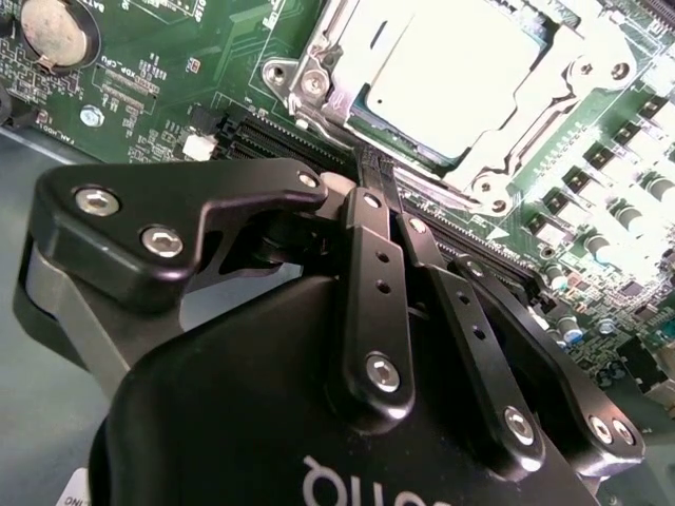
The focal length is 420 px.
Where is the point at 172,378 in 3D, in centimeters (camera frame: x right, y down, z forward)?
(-2.4, 1.8, 6.0)

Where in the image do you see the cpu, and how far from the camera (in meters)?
(454,74), 0.129 meters

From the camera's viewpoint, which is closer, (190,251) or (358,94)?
(190,251)

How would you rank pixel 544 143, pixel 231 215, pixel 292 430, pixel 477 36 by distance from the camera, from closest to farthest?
pixel 292 430 < pixel 231 215 < pixel 477 36 < pixel 544 143

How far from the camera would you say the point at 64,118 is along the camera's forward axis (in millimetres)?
153

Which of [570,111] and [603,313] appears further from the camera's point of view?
[603,313]

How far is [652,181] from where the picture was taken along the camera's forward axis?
5.99 inches

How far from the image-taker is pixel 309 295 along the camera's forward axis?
89mm

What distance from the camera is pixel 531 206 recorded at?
0.528 feet

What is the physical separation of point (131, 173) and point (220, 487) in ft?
0.204

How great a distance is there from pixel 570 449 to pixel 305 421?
61 millimetres

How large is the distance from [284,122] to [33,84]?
90mm

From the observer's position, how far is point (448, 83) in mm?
131

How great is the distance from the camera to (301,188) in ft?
0.368

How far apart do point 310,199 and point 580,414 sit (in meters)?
0.081

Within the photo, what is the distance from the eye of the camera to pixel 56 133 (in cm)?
15.7

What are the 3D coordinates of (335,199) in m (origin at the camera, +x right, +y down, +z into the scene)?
(0.000, -0.016, 0.128)

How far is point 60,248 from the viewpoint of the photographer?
0.231ft
